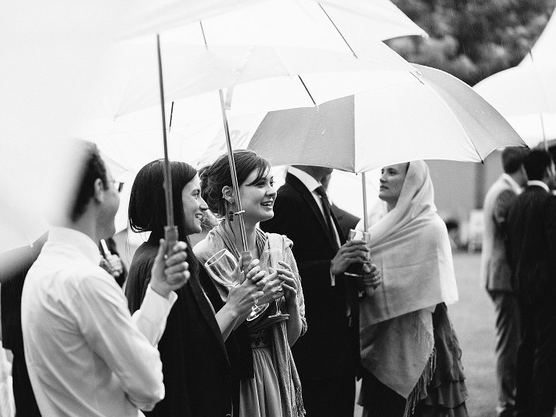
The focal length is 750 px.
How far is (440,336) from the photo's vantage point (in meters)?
4.94

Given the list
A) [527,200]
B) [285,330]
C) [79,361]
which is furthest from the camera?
[527,200]

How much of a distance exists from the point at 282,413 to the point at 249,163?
3.90 feet

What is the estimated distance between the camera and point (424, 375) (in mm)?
4729

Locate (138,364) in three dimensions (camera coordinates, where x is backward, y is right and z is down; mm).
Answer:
(-2039, -379, 426)

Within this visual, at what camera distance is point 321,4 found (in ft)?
8.29

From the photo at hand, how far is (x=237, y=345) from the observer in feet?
10.6

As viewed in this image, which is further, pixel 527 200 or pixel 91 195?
pixel 527 200

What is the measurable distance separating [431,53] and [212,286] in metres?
8.67

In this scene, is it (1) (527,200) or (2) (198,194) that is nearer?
(2) (198,194)

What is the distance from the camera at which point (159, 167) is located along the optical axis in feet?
9.83

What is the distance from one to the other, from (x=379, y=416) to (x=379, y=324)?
593 mm

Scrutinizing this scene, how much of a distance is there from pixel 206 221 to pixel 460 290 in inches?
440

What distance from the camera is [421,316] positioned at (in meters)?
4.85

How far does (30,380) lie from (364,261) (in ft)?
8.33

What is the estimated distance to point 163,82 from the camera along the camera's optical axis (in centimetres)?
257

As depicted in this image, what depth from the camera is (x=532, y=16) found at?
1171 centimetres

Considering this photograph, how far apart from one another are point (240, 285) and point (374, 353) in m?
2.08

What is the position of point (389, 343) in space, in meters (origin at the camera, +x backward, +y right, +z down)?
(-4.89, 0.73, 0.88)

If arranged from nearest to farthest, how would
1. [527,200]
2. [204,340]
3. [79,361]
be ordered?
[79,361] < [204,340] < [527,200]

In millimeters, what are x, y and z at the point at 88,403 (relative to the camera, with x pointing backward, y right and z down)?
(-2049, -518, 534)

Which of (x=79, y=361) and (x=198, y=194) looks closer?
(x=79, y=361)

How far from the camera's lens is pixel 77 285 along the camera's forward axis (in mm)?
1992
